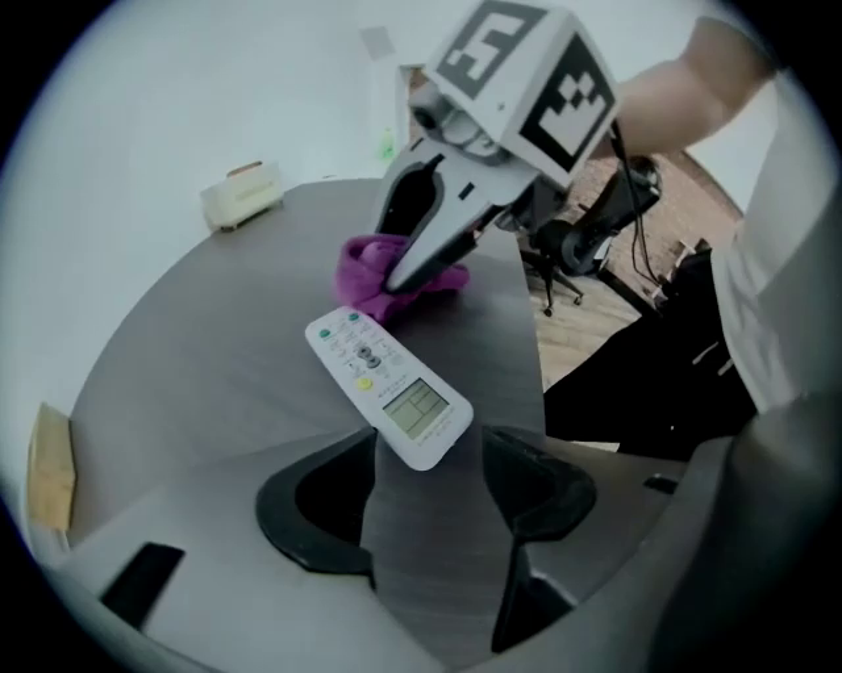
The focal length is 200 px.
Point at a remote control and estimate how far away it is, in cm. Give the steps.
Pixel: (388, 384)
Edges: (358, 411), (410, 351)
Size in pixels = √((410 - 358)² + (411 - 351)²) = 79 px
True size ≈ 4.9 cm
Distance = focal length · true size / size in pixels = 200 · 4.9 / 79 = 12.4 cm
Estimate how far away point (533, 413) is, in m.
0.124
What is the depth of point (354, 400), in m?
0.109
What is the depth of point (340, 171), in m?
0.785
